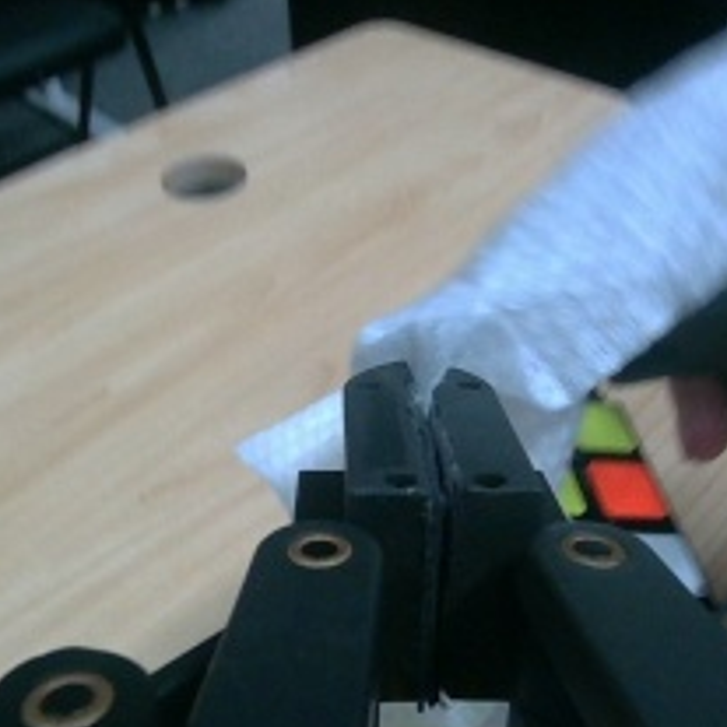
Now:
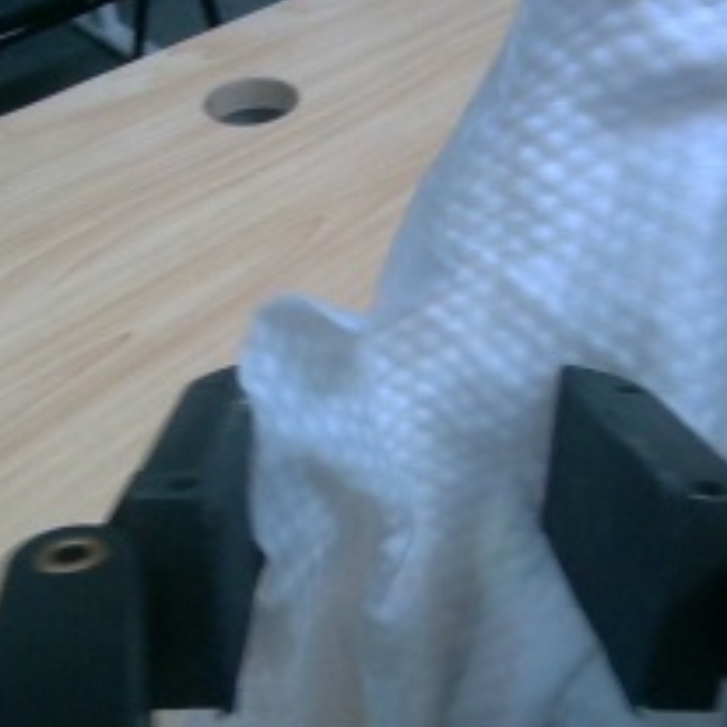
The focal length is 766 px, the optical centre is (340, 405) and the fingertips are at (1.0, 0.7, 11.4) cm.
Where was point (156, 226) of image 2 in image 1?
[125, 293]
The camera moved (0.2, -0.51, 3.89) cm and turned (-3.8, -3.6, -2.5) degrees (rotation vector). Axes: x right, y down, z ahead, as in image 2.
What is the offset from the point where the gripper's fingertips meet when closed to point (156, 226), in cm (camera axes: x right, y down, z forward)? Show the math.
In image 1: (125, 293)
Lens distortion: small
Without the rotation = (125, 293) rotated by (3.8, 3.6, 2.5) degrees = (180, 234)
Parallax in x = 180 - 156 = 24 px
Pixels from centre = 180 - 340 = -160 px
Depth = (focal length * move right - pixels from centre * move ahead) / parallax = (766 * 0.2 - (-160) * 3.89) / 24 = (153.2 - (-622.4)) / 24 = 775.6 / 24 = 32.3 cm
Right of the camera = (x - centre x) * depth / focal length = (156 - 340) * 32.3 / 766 = -7.8 cm
Down from the camera = (y - centre y) * depth / focal length = (226 - 405) * 32.3 / 766 = -7.5 cm
From the fingertips = (right, down, depth) - fingertips = (-7.8, -7.5, 32.3) - (1.0, 0.7, 11.4) = (-8.8, -8.2, 20.9) cm
Between the fingers? no
